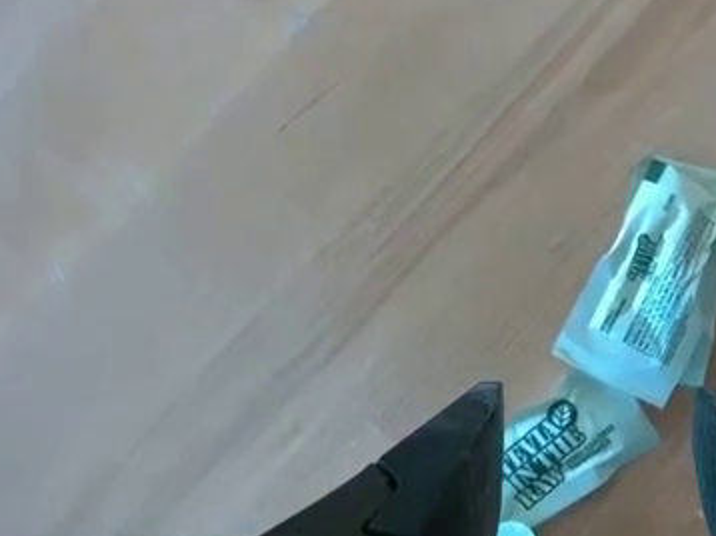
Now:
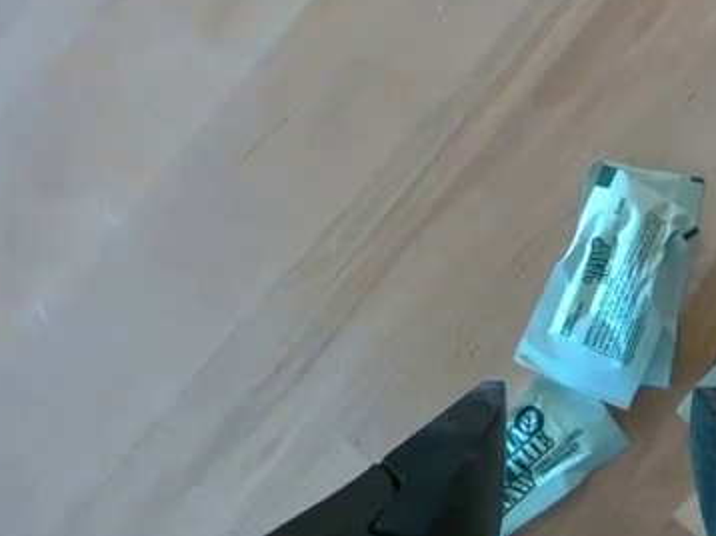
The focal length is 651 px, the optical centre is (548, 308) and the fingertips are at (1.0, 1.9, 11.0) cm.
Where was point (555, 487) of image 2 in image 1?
[584, 481]
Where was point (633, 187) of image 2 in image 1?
[682, 183]
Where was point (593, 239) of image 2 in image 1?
[639, 235]
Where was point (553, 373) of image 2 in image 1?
[589, 367]
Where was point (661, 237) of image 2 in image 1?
[707, 236]
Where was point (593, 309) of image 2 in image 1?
[636, 306]
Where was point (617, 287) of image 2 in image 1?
[661, 285]
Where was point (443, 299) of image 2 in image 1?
[481, 286]
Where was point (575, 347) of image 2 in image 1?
[613, 343]
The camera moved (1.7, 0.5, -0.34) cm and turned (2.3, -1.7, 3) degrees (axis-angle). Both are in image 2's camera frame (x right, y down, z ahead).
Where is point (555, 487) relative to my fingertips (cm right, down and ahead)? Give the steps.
Match in image 1: (584, 481)
Lens distortion: small
Corrected for the turn = (584, 481) rotated by (-2.3, 1.7, -3) degrees = (614, 507)
Shift in x = 614 − 555 = 59 px
Pixels from centre = 614 − 548 = 66 px
Depth = (focal length × move right − pixels from centre × move ahead) / shift = (651 × 1.7 − 66 × (-0.34)) / 59 = (1106.7 − (-22.44)) / 59 = 1129.14 / 59 = 19.1 cm
Right of the camera = (x − centre x) × depth / focal length = (555 − 548) × 19.1 / 651 = 0.2 cm
Down from the camera = (y − centre y) × depth / focal length = (487 − 308) × 19.1 / 651 = 5.3 cm
Offset = (right, down, depth) − fingertips = (0.2, 5.3, 19.1) − (1.0, 1.9, 11.0) = (-0.8, 3.4, 8.1) cm
Is that point where the fingertips would close? no
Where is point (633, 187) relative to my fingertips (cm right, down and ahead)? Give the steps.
Match in image 1: (682, 183)
Lens distortion: small
Corrected for the turn = (682, 183) rotated by (-2.3, 1.7, -3) degrees = (695, 202)
Shift in x = 695 − 633 = 62 px
Pixels from centre = 695 − 548 = 147 px
Depth = (focal length × move right − pixels from centre × move ahead) / shift = (651 × 1.7 − 147 × (-0.34)) / 62 = (1106.7 − (-49.98)) / 62 = 1156.68 / 62 = 18.7 cm
Right of the camera = (x − centre x) × depth / focal length = (633 − 548) × 18.7 / 651 = 2.4 cm
Down from the camera = (y − centre y) × depth / focal length = (187 − 308) × 18.7 / 651 = -3.5 cm
Offset = (right, down, depth) − fingertips = (2.4, -3.5, 18.7) − (1.0, 1.9, 11.0) = (1.4, -5.4, 7.7) cm
Is that point where the fingertips would close? no
